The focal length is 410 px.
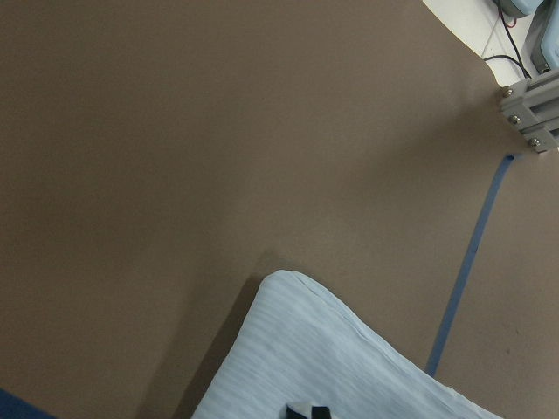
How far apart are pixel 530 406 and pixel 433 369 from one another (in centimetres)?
11.6

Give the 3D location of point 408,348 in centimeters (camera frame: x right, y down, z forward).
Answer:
(9.1, 9.7, 28.8)

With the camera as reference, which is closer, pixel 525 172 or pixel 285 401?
pixel 285 401

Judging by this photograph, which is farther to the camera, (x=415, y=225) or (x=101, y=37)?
(x=415, y=225)

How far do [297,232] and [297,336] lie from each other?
65 mm

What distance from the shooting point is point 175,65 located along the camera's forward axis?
0.245 meters

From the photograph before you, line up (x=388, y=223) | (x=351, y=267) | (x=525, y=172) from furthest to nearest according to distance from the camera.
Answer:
(x=525, y=172)
(x=388, y=223)
(x=351, y=267)

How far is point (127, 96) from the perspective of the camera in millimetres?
228

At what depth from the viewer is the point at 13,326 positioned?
0.186 metres

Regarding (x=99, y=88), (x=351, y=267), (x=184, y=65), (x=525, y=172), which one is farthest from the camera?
(x=525, y=172)

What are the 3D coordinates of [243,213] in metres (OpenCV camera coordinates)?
(-0.022, 0.001, 0.249)

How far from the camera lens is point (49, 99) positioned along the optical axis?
0.210 metres

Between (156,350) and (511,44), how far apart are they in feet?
2.143

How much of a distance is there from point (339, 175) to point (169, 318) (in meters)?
0.147

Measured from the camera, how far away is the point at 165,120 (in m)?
0.236

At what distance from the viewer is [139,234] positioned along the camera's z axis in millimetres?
219

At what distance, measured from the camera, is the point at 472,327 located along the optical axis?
320 millimetres

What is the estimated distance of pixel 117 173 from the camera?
0.718 feet

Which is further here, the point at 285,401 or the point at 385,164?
the point at 385,164

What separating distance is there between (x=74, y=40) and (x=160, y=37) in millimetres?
47

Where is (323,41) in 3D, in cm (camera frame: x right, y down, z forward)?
(3.2, -12.6, 30.0)

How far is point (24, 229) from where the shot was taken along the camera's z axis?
19.5 centimetres

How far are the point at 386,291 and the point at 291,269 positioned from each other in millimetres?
78
